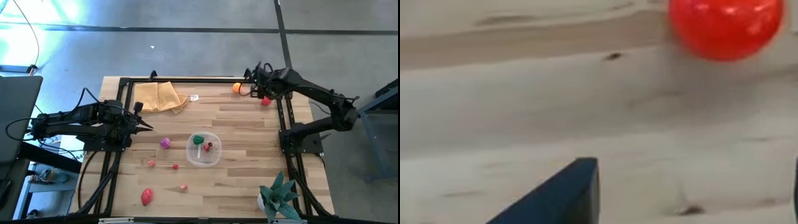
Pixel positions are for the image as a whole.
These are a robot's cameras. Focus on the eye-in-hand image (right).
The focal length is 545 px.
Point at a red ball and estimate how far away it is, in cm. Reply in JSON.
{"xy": [725, 3], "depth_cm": 24.7}
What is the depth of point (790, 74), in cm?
28.7
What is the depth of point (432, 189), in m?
0.27
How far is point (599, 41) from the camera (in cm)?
27.9
